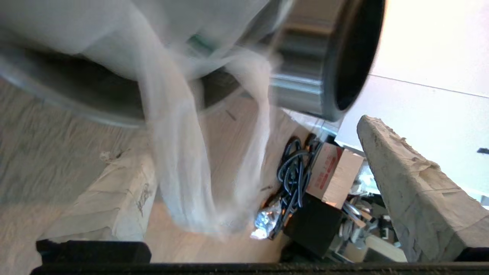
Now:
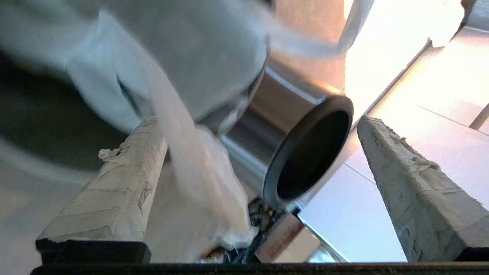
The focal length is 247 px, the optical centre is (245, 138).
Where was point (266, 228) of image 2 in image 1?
[308, 162]
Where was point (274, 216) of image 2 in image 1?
[312, 150]
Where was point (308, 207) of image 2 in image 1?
[342, 129]
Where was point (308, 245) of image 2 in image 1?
[353, 164]
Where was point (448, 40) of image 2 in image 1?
out of view
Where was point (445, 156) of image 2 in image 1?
[473, 22]
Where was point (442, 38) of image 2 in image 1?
out of view
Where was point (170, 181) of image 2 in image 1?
[210, 148]
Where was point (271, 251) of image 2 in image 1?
[320, 183]
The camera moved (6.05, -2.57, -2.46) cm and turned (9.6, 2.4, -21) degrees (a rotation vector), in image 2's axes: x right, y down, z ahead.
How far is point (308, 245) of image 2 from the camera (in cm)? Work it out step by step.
Same point in image 1: (353, 164)
Lens distortion: small
Corrected for the turn = (353, 164) rotated by (-9.6, -2.4, 21) degrees = (321, 242)
Disparity in x = 321 − 308 = 13 px
Pixels from centre = 321 − 245 = 76 px
Depth = (focal length × move right − pixels from centre × move ahead) / disparity = (247 × 6.05 − 76 × (-2.46)) / 13 = (1494.35 − (-186.96)) / 13 = 1681.31 / 13 = 129.3 cm
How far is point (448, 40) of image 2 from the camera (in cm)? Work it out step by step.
Same point in image 1: out of view, so can't triangulate
Estimated depth ≈ 120.2 cm
